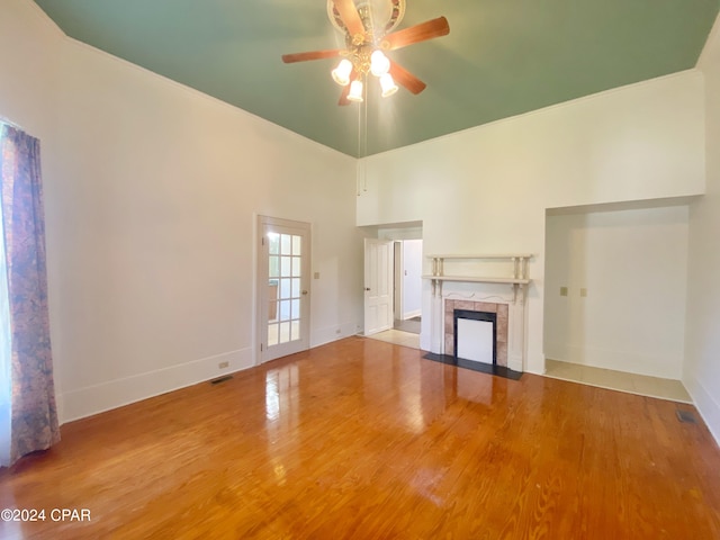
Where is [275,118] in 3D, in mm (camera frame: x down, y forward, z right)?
(-2120, 4188, -1190)

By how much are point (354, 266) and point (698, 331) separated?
4603 mm

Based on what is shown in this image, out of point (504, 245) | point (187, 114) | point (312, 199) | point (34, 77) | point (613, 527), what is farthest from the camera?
point (312, 199)

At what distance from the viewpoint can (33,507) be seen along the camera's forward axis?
1758 mm

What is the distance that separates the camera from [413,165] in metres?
5.10

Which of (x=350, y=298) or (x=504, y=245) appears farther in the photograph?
(x=350, y=298)

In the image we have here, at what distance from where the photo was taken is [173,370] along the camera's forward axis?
338 centimetres

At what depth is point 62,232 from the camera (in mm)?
2660

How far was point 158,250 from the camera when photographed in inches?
128

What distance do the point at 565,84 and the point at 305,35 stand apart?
2.88 m

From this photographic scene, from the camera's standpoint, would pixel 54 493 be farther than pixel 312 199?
No

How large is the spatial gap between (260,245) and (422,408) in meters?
2.94

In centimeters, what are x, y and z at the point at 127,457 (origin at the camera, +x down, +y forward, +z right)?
(140, 223, -174)

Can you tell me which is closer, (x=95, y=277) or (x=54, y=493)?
(x=54, y=493)

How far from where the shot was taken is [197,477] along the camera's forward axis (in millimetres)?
2031

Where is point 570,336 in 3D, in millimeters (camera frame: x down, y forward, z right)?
(961, 4293, 3029)

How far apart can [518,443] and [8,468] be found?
3.72m

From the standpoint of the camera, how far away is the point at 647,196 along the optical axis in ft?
10.8

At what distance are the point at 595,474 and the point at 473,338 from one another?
94.6 inches

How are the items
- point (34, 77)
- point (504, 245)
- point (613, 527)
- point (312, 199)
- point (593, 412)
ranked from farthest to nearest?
point (312, 199) → point (504, 245) → point (593, 412) → point (34, 77) → point (613, 527)

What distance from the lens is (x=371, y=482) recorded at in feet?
6.52

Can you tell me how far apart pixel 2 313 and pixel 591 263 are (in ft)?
19.8

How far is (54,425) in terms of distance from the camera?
2328 mm
